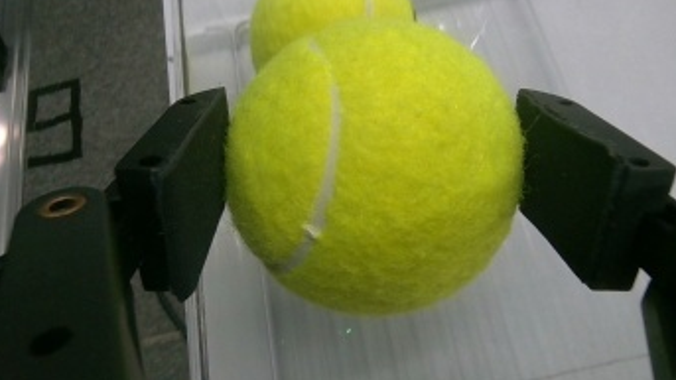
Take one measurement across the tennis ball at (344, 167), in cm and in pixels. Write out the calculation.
Actual size ≈ 6.5 cm
Opposite edges: (227, 167), (521, 167)
Size in the image = 521 - 227 = 294 px
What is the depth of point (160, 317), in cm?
76.8
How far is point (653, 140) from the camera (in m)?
0.186
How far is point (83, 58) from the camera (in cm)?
101.8
